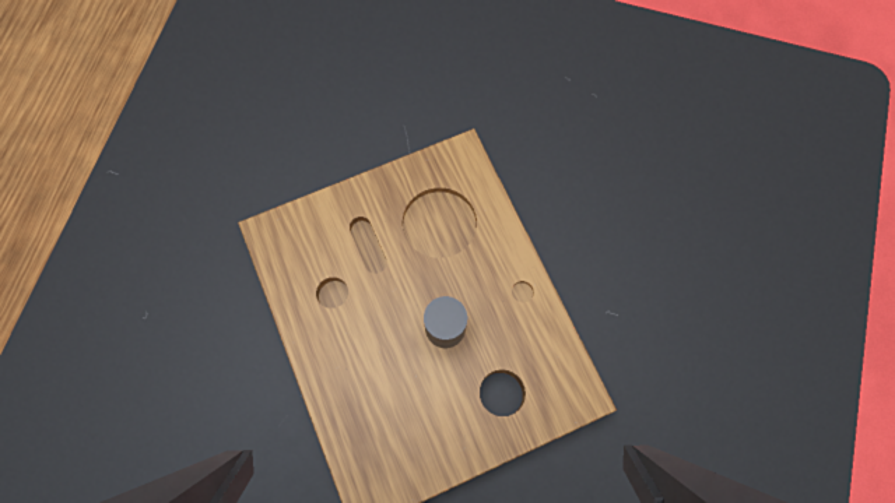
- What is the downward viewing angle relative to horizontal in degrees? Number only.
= 73
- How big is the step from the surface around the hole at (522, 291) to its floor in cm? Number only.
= 0.4
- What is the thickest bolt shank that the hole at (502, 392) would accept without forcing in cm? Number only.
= 2.3
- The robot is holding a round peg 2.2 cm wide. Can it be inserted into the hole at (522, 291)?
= Nope.
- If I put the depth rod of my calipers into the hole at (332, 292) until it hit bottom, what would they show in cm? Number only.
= 0.8
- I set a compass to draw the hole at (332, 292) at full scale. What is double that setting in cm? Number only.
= 1.7
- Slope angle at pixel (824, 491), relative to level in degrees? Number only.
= 0
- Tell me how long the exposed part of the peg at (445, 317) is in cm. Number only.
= 2.7
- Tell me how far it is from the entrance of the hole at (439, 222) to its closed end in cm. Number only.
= 0.6
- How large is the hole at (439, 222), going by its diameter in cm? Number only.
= 4.0
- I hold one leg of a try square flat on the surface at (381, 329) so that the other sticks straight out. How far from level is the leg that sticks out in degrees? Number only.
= 90
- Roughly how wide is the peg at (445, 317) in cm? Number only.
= 2.0
